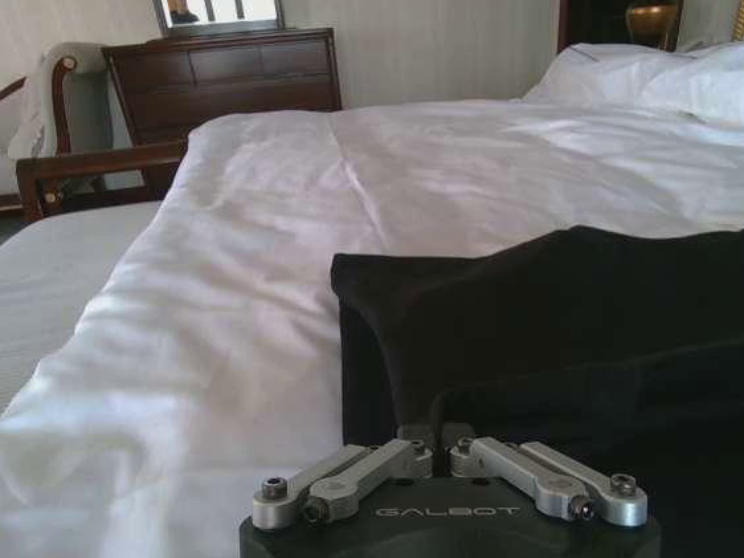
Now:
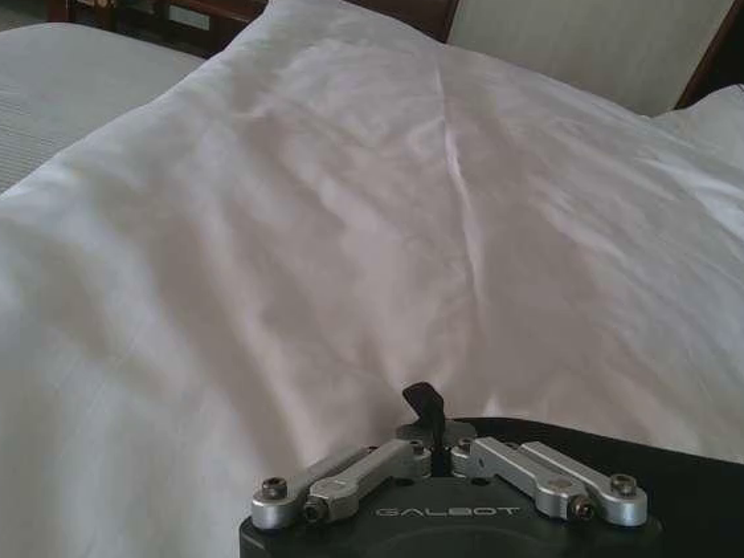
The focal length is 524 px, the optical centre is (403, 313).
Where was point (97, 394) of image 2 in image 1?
[204, 318]
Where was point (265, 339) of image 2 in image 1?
[271, 286]
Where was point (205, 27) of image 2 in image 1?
[139, 182]
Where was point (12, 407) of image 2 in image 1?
[173, 329]
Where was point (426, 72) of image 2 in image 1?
[323, 136]
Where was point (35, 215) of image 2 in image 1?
[130, 283]
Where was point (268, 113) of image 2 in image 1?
[225, 201]
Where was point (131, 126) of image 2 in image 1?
[149, 236]
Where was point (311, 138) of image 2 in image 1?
[258, 203]
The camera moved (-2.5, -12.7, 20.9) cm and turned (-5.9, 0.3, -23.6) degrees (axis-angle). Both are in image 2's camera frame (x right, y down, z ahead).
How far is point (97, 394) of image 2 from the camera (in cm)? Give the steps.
Same point in image 1: (204, 318)
Lens distortion: small
Corrected for the turn = (204, 318) rotated by (5.9, -0.3, 23.6) degrees = (224, 183)
Shift in y = 183 - 394 = -211 px
Pixels from centre = 183 - 313 = -130 px
Depth = (focal length * move down - pixels from centre * move ahead) / shift = (524 * (-12.7) - (-130) * 20.9) / (-211) = (-6654.8 - (-2717)) / (-211) = -3937.8 / (-211) = 18.7 cm
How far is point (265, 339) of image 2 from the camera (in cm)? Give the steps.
Same point in image 1: (271, 286)
Lens distortion: small
Corrected for the turn = (271, 286) rotated by (5.9, -0.3, 23.6) degrees = (299, 181)
Shift in y = 181 - 339 = -158 px
Pixels from centre = 181 - 313 = -132 px
Depth = (focal length * move down - pixels from centre * move ahead) / shift = (524 * (-12.7) - (-132) * 20.9) / (-158) = (-6654.8 - (-2758.8)) / (-158) = -3896 / (-158) = 24.7 cm
